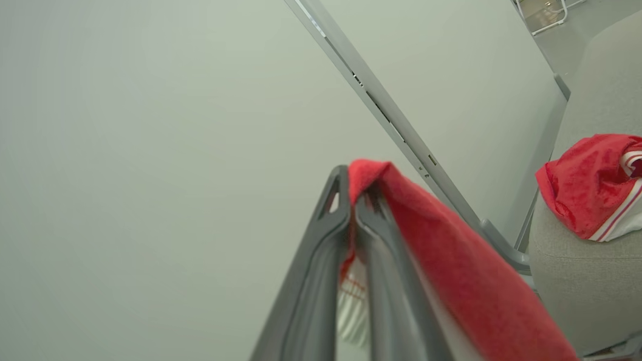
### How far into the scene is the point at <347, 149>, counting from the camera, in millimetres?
Roughly 672 millimetres from the viewpoint.

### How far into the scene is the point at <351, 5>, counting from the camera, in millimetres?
Roughly 735 millimetres from the viewpoint.

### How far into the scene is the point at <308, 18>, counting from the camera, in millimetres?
Roughly 666 millimetres from the viewpoint.

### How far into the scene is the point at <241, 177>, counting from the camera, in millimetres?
Roughly 548 millimetres from the viewpoint.

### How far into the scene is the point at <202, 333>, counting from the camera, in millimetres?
Roughly 484 millimetres from the viewpoint.

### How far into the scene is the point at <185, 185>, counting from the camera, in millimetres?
Roughly 500 millimetres from the viewpoint.

